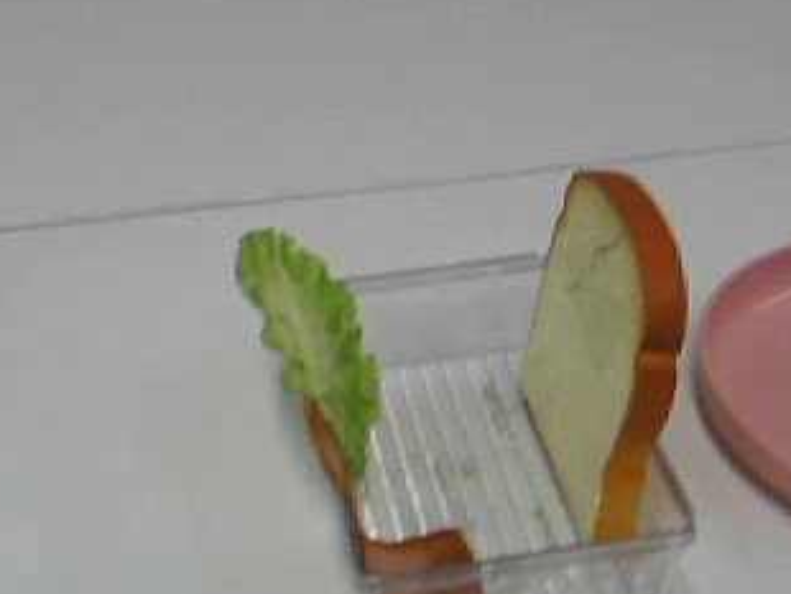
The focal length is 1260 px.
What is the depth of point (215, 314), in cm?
66.4
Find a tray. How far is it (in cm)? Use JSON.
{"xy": [458, 460], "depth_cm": 57.7}
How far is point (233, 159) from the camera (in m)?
0.781
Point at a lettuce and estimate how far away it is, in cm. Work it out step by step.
Pixel: (310, 312)
Endpoints: (272, 231), (367, 459)
Span in pixels = √((367 − 272)² + (459 − 231)²) = 247 px
Actual span ≈ 11.1 cm
Distance from the camera = focal length × actual span ÷ span in pixels = 1260 × 11.1 ÷ 247 = 56.6 cm
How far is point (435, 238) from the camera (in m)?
0.714
